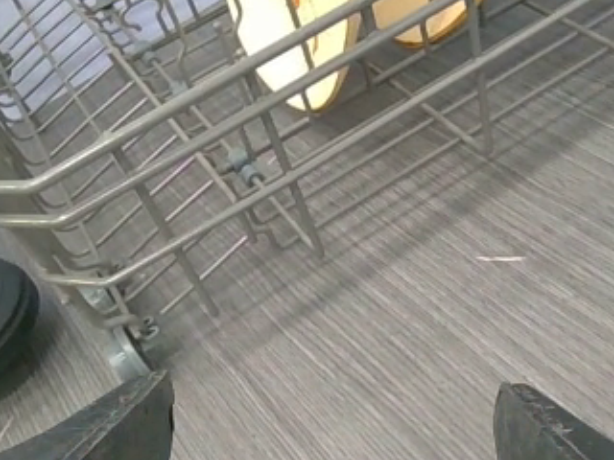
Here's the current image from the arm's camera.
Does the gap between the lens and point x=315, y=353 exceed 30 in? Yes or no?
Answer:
no
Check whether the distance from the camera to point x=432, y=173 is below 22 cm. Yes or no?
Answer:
no
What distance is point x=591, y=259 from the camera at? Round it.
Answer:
38 cm
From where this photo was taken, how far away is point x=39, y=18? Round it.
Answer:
68 cm
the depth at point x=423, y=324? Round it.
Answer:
38 cm
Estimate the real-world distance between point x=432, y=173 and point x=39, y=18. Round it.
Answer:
40 cm
